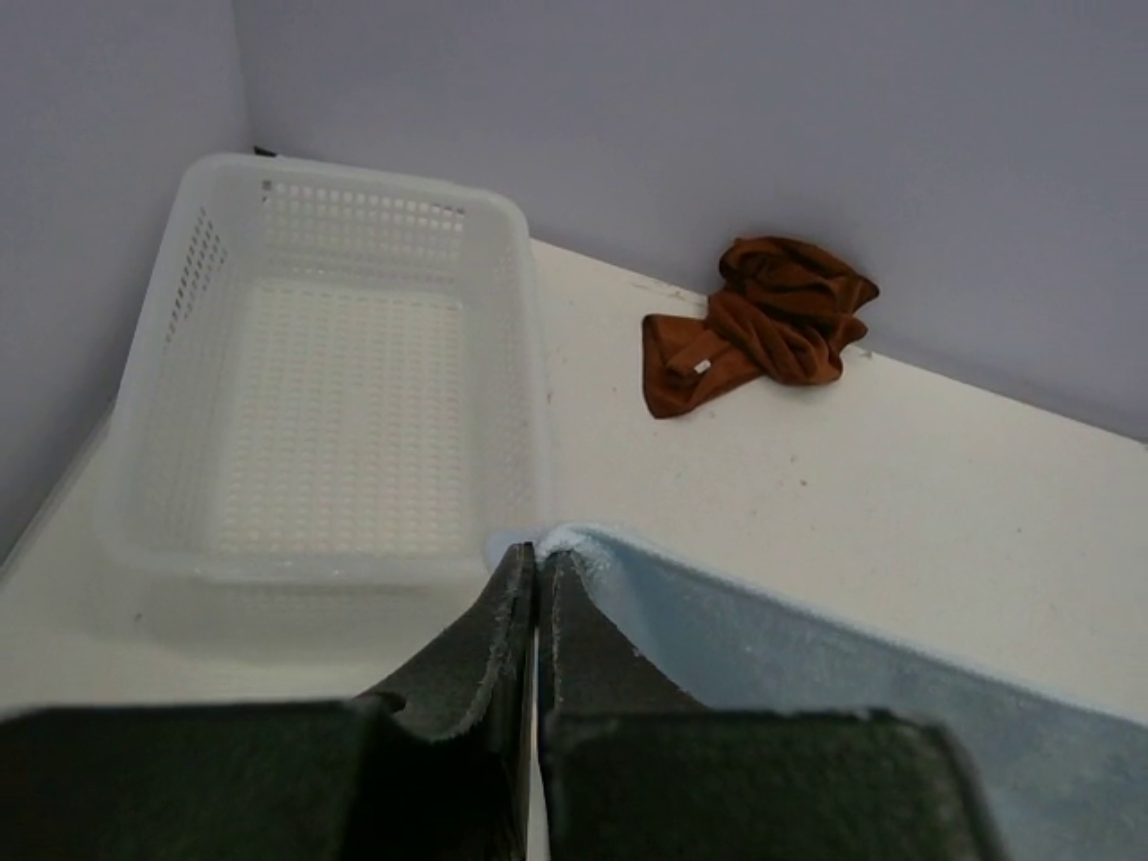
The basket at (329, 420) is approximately 26.5 cm in width.
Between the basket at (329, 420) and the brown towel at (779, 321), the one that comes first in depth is the basket.
